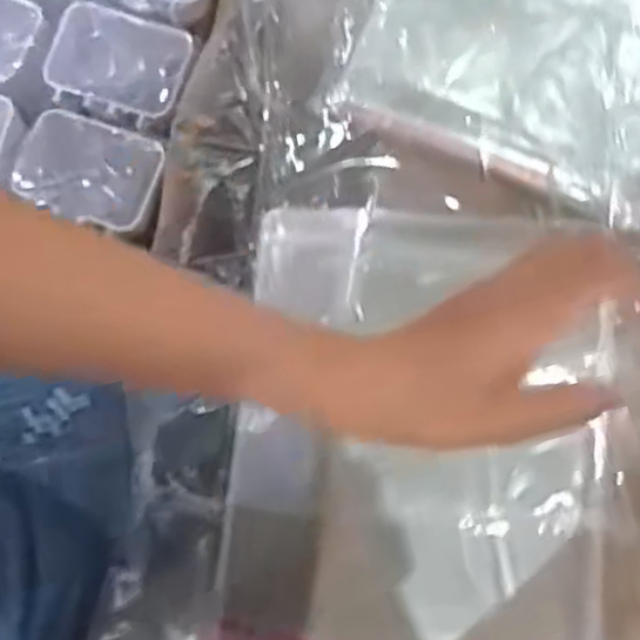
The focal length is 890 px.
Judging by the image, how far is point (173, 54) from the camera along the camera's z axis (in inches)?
23.31

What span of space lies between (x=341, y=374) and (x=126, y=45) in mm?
344

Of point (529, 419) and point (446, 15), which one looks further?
point (446, 15)

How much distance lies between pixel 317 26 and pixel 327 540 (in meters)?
0.296

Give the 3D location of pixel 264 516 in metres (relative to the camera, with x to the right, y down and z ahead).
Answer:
(-0.030, 0.107, 0.505)

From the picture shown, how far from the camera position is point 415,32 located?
1.712 ft

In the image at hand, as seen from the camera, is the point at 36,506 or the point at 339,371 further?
the point at 36,506

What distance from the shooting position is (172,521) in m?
0.521

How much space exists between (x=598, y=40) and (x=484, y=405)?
0.259 meters

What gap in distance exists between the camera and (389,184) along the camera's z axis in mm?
510

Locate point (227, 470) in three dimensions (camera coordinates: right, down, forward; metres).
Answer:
(-0.052, 0.084, 0.519)

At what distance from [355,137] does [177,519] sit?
0.789 feet

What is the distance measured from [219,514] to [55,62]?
12.57 inches

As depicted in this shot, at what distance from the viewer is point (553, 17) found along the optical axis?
0.506 m

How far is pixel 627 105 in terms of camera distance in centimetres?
49.2

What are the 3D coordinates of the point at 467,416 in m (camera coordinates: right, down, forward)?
(0.060, 0.038, 0.360)

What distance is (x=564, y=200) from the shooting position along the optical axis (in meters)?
0.485

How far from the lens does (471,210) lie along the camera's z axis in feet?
1.616

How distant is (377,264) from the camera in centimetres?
51.4

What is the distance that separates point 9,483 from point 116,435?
69mm

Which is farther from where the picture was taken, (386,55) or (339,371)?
(386,55)
